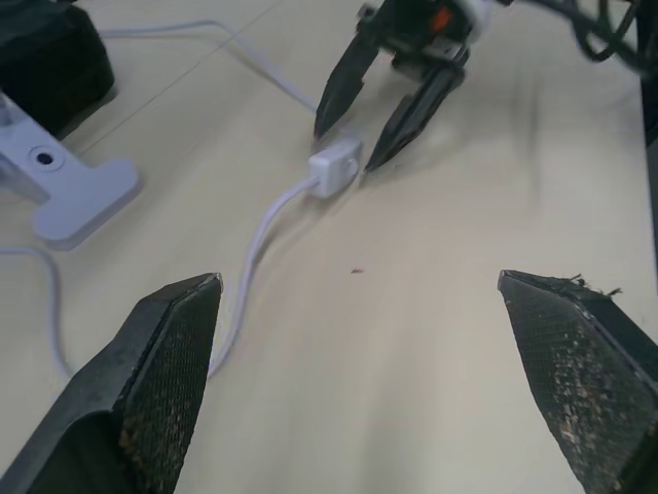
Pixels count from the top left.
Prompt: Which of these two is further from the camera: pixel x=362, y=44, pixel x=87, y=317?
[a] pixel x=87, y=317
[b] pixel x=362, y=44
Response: b

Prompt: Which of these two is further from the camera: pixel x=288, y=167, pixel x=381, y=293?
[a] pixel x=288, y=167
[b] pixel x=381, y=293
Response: a

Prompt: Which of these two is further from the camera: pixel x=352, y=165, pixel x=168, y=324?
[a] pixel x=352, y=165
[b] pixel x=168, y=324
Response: a

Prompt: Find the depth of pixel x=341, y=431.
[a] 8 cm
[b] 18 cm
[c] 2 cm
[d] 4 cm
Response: b

